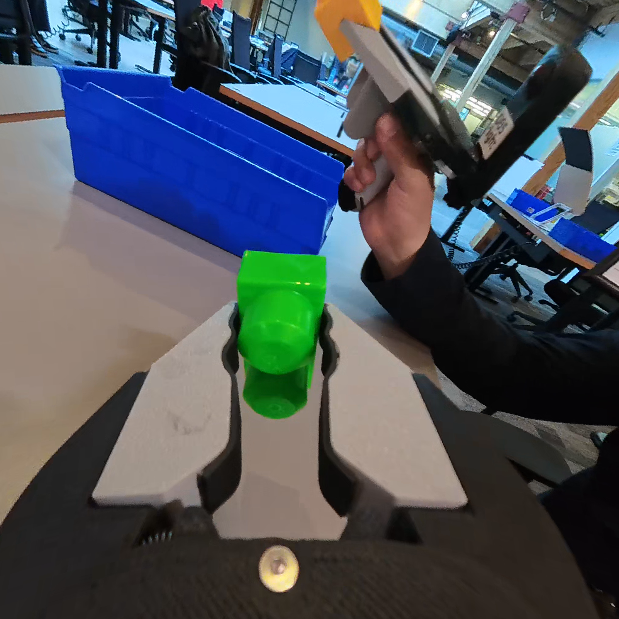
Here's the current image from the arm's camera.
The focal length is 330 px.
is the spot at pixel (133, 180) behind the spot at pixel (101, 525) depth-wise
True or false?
true

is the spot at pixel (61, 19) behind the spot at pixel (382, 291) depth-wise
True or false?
true

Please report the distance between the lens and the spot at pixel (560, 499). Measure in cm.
38.4

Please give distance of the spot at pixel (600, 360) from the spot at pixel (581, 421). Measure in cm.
8.1

